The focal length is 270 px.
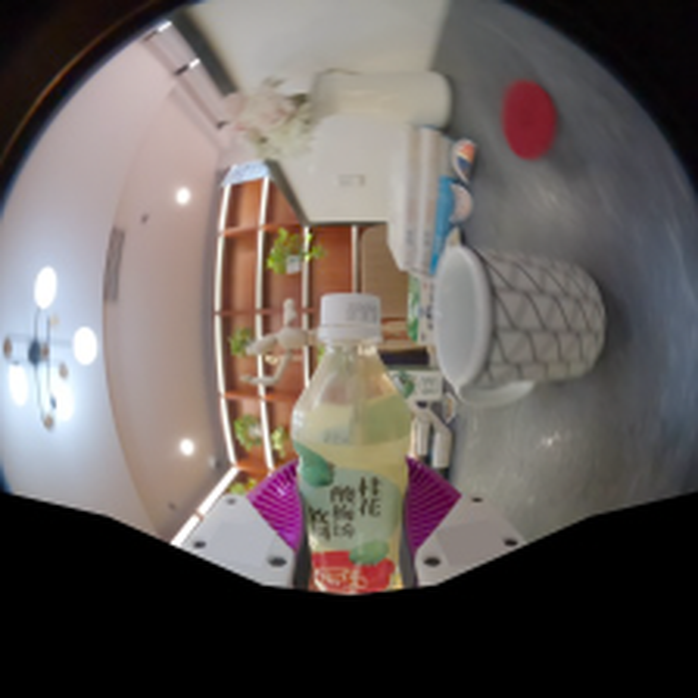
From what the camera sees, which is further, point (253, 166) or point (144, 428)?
point (144, 428)

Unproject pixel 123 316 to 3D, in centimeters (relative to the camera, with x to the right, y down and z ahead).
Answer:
(-156.2, -21.4, 135.3)

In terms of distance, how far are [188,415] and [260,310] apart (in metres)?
1.19

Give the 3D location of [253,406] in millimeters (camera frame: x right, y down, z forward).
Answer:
(-967, 591, 2563)

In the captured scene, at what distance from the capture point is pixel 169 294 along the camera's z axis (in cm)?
184.8

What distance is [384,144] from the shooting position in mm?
595

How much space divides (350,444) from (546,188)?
0.22 m

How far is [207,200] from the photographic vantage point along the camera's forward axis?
2136 millimetres

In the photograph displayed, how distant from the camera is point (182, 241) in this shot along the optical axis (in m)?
1.91

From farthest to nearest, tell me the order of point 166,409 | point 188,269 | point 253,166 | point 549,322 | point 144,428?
point 188,269 > point 166,409 > point 144,428 > point 253,166 > point 549,322

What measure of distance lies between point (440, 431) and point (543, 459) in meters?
0.24

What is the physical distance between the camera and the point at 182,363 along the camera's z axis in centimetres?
205.1

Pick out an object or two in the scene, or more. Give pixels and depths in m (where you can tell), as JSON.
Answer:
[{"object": "table", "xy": [609, 468]}, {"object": "bottle", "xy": [350, 437], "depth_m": 0.097}, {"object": "patterned white cup", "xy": [518, 319], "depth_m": 0.107}]

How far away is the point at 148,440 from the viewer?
1548 mm

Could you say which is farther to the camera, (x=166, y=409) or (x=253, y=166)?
(x=166, y=409)

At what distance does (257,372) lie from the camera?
250.1cm

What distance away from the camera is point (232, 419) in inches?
99.82
